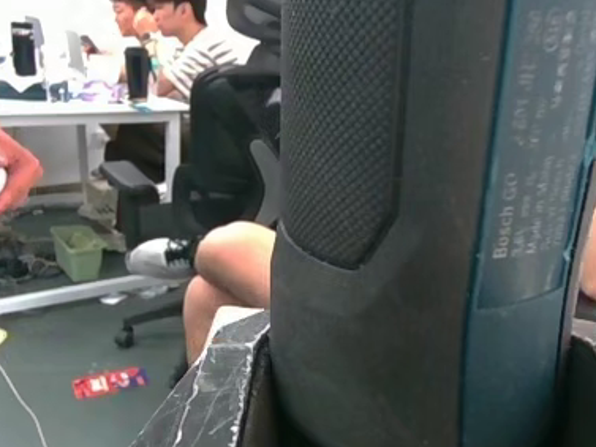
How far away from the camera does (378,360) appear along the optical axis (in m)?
0.063

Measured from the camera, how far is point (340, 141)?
0.201 ft

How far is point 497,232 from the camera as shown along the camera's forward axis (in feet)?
0.189

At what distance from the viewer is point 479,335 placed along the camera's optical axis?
6.1 centimetres

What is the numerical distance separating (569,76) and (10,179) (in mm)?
805

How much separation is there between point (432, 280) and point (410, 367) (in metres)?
0.010

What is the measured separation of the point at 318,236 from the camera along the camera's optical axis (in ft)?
0.212

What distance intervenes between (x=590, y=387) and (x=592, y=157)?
0.028 metres

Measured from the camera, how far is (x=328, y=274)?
2.54 inches

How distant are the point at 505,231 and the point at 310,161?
2.1 cm

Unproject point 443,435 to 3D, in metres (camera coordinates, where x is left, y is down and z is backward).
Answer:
(-0.016, 0.023, -0.065)

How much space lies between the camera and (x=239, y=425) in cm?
6.3

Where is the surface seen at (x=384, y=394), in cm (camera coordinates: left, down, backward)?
(-0.9, 1.8, -6.5)

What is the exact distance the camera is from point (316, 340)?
2.66 inches

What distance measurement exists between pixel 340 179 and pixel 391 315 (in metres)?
0.014

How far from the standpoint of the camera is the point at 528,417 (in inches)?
2.67

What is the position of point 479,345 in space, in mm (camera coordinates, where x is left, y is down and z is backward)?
(-19, 12, -61)

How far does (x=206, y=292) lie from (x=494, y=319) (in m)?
0.998
